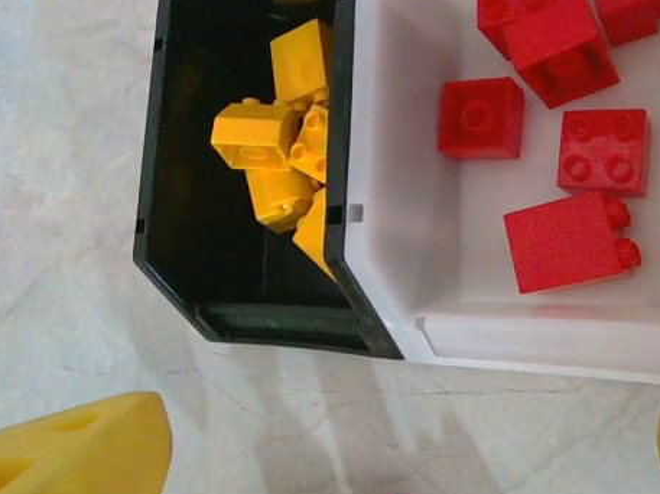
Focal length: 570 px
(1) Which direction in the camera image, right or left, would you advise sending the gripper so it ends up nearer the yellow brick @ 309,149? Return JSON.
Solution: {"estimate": "left"}
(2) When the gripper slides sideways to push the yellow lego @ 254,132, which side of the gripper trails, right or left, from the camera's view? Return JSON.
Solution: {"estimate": "right"}
